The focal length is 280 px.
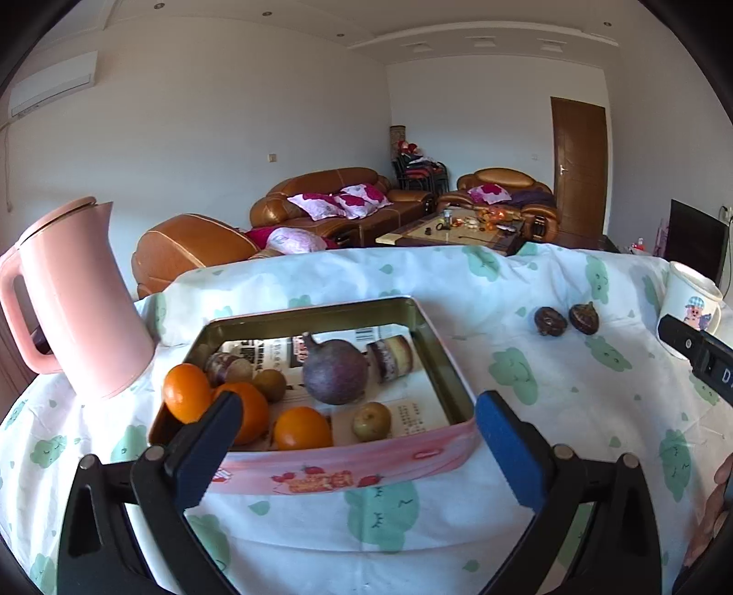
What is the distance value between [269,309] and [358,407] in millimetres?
149

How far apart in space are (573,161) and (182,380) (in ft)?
15.334

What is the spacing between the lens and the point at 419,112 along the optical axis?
141.00 inches

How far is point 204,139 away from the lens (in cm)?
182.3

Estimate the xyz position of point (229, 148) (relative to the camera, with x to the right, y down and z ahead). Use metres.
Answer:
(-1.182, -1.506, 2.050)

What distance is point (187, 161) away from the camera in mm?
1774

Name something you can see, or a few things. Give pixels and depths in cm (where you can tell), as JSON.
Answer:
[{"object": "large purple fruit", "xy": [335, 372], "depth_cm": 18.4}, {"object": "pink tin", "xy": [347, 466], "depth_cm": 13.0}, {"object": "pink kettle", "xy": [77, 301]}]

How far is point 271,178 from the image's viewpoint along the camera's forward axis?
2.529 m

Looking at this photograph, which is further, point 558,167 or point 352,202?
point 558,167

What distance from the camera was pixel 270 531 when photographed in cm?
12.0

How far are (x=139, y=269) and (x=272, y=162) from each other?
1.757 metres

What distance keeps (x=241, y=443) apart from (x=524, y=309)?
29.7cm

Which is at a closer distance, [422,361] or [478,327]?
[422,361]

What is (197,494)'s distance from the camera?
0.196 ft

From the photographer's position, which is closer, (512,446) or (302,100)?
(512,446)

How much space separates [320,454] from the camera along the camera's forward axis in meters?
0.125

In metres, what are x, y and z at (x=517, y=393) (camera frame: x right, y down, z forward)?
(0.127, 0.064, 0.191)

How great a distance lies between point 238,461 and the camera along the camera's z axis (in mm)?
122
